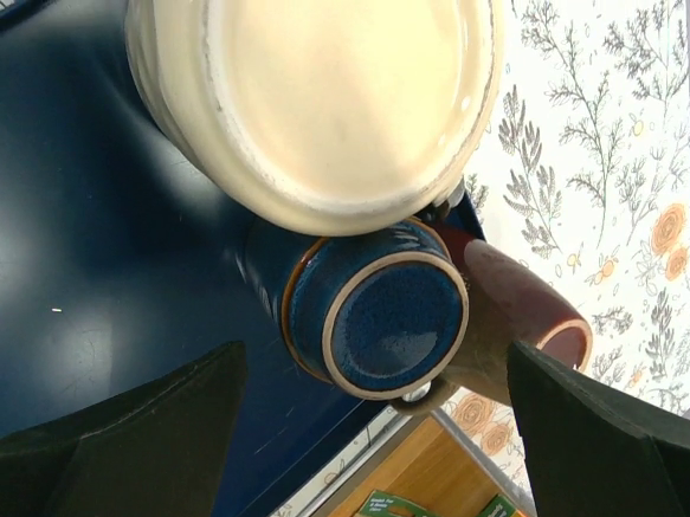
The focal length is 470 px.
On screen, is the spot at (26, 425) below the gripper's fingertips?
yes
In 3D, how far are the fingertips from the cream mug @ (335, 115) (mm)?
75 mm
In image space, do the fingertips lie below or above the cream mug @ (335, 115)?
below
